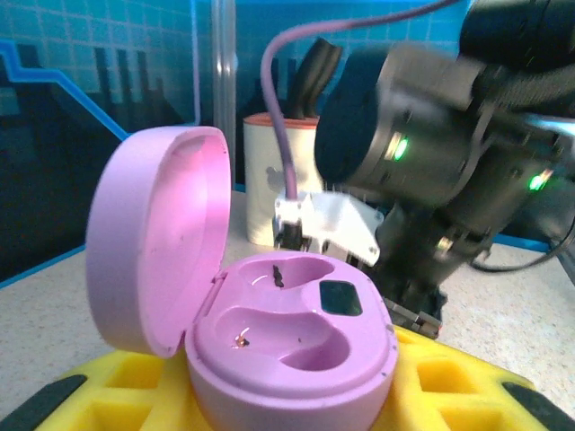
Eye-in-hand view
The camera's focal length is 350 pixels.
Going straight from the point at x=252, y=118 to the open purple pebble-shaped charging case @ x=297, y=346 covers 50.8cm.
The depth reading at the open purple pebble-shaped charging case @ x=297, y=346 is 6.7cm.
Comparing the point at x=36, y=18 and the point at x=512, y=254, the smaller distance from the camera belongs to the point at x=36, y=18.
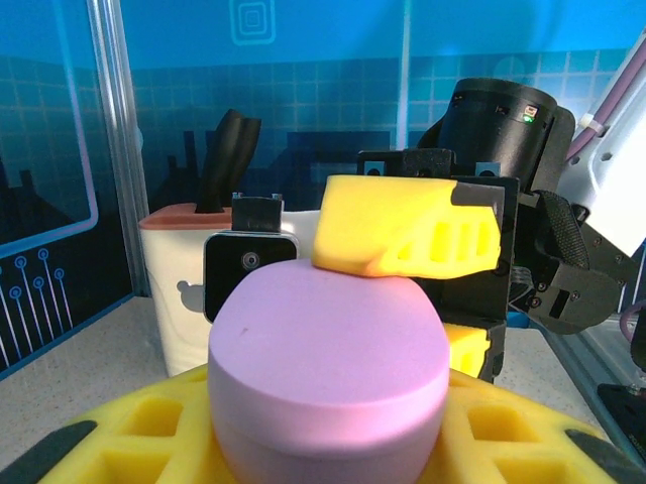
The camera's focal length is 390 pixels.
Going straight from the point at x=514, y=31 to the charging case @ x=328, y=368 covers 66.2cm.
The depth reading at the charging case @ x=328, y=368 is 5.6cm.
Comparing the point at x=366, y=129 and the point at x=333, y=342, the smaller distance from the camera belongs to the point at x=333, y=342.
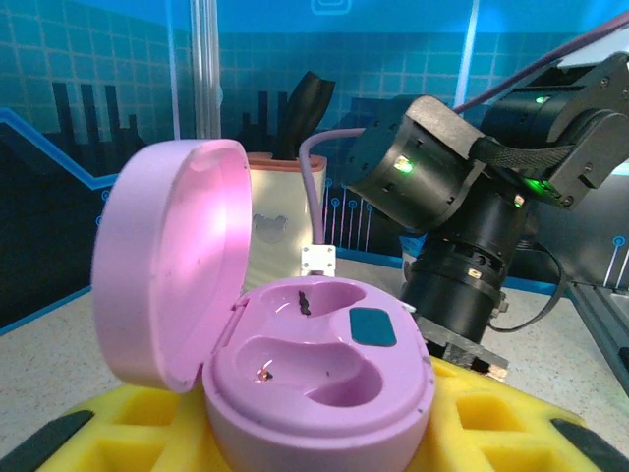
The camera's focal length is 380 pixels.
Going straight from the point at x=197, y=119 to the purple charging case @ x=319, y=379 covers 82.4cm.
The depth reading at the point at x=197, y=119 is 80.6cm.
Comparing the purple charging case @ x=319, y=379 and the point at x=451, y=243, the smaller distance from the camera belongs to the purple charging case @ x=319, y=379.
